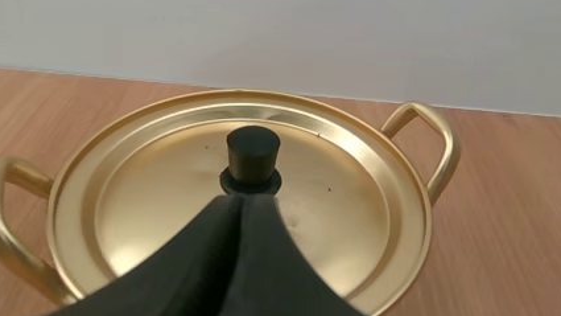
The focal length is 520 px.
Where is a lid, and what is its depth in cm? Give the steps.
Location: (351, 196)
Edge pixels: (54, 187), (429, 210)
Apparent size = sqrt((429 - 54)^2 + (210 - 187)^2) = 376 px
True size: about 16.5 cm
Distance = focal length * true size / apparent size = 520 * 16.5 / 376 = 22.8 cm
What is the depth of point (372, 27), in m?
0.415
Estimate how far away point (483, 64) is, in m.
0.430
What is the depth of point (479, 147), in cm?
40.3
